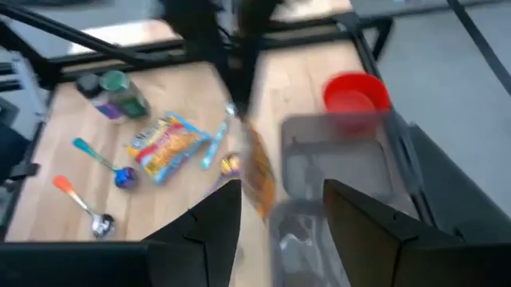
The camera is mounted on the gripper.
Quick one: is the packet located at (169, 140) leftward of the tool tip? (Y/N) Y
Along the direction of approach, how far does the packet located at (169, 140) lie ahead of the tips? 344 millimetres
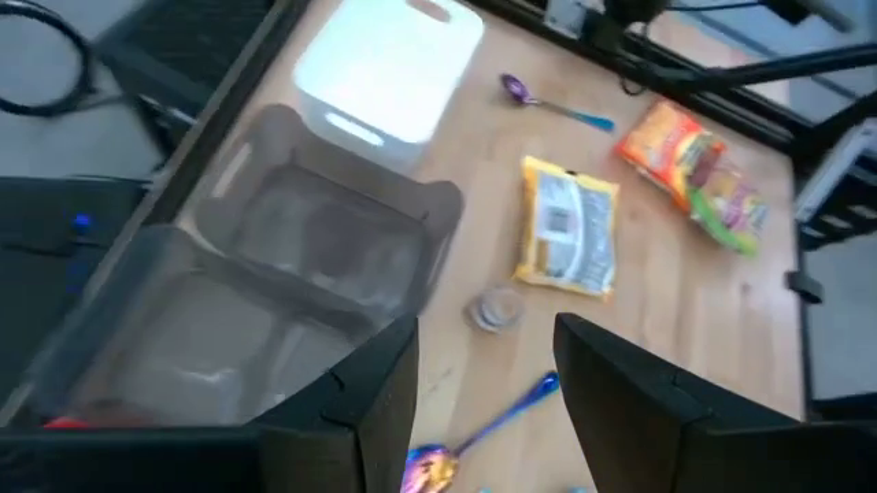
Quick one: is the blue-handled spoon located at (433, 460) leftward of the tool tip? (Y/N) Y
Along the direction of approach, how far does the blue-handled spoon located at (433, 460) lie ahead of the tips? 202 millimetres
